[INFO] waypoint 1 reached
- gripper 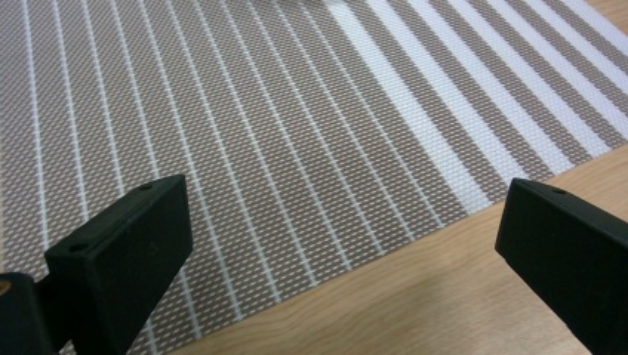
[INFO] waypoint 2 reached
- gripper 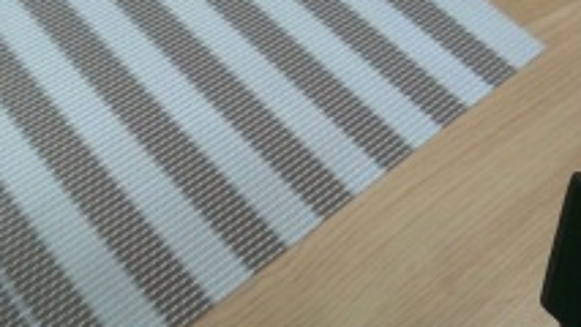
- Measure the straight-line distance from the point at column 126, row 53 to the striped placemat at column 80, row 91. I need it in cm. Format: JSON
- {"value_cm": 1.8}
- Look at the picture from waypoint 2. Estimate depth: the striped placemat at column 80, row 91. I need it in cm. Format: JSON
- {"value_cm": 15.8}
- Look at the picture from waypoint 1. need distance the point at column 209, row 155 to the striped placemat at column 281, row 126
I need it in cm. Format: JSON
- {"value_cm": 3.2}
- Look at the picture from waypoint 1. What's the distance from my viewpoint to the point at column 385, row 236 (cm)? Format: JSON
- {"value_cm": 11.5}
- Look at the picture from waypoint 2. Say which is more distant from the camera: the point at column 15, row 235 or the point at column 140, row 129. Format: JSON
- {"value": "point at column 140, row 129"}
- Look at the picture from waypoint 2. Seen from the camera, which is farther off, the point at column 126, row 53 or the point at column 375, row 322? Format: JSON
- {"value": "point at column 126, row 53"}
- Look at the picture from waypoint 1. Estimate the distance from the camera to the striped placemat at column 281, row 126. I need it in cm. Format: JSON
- {"value_cm": 13.4}
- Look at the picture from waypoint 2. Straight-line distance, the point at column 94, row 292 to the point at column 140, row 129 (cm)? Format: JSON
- {"value_cm": 4.6}
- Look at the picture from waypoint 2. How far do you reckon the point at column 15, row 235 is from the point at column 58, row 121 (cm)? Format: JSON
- {"value_cm": 3.4}
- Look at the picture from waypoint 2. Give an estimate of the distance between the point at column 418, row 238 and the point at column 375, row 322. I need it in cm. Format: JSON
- {"value_cm": 2.5}
